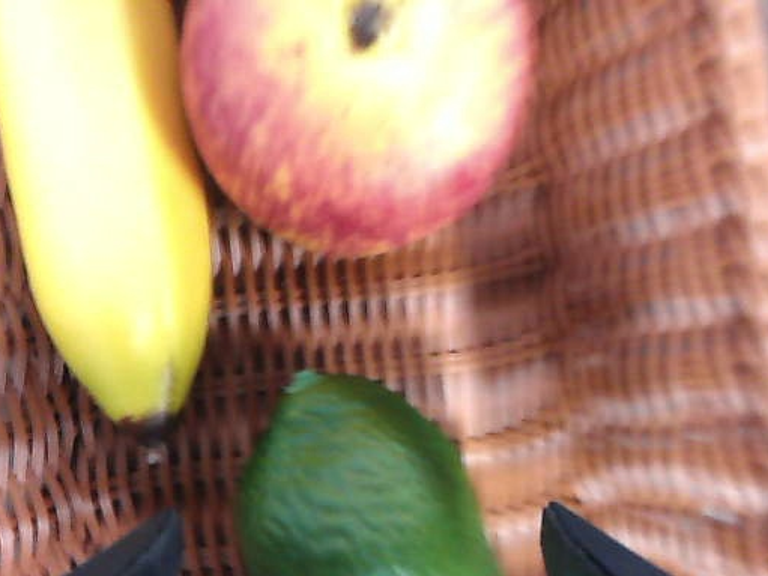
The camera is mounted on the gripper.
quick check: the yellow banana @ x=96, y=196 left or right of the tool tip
left

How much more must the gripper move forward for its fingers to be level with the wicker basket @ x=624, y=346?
0.052 m

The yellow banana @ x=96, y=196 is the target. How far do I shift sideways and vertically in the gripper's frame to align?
left: 0.055 m, up: 0.054 m

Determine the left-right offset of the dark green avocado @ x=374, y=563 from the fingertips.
right: 0.001 m

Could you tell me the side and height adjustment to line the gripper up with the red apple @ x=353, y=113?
left: 0.003 m, up: 0.070 m

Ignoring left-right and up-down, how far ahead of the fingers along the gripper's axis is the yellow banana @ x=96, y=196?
0.036 m

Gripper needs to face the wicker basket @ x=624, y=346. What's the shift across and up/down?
right: 0.062 m, up: 0.016 m

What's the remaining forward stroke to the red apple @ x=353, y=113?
0.021 m

